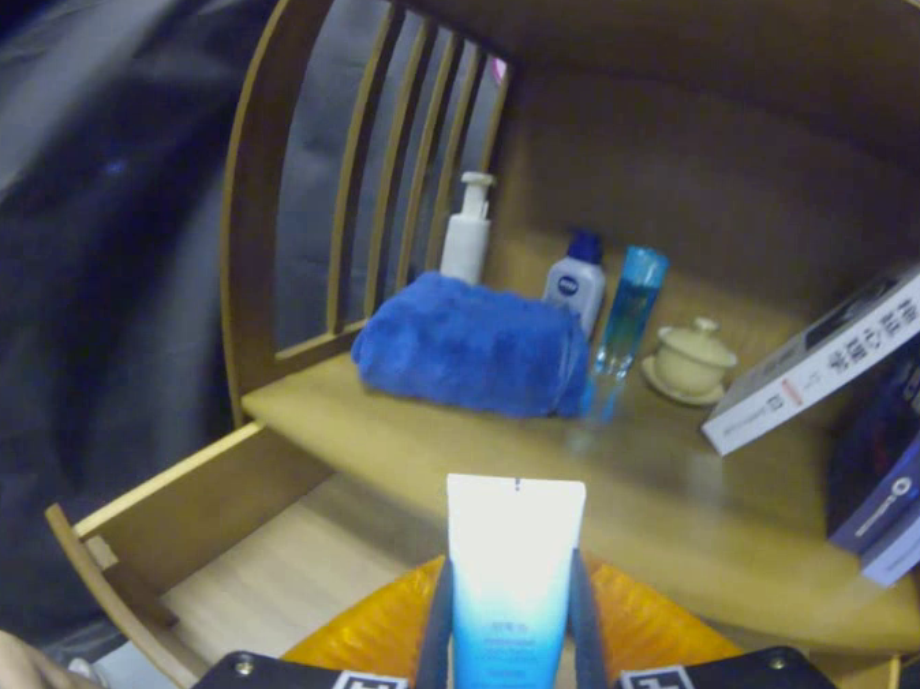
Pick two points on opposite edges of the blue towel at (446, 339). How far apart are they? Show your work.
Real size ≈ 16.1 cm
Edges: (366, 323), (587, 369)
Apparent size = √((587 − 366)² + (369 − 323)²) = 226 px
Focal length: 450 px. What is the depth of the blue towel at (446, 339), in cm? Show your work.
Depth = focal length × real size ÷ apparent size = 450 × 16.1 ÷ 226 = 32.1 cm
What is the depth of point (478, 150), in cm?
42.4
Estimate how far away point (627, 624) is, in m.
0.091
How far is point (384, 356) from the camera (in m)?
0.292
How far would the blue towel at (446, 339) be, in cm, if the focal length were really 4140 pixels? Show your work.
Depth = focal length × real size ÷ apparent size = 4140 × 16.1 ÷ 226 = 294.9 cm
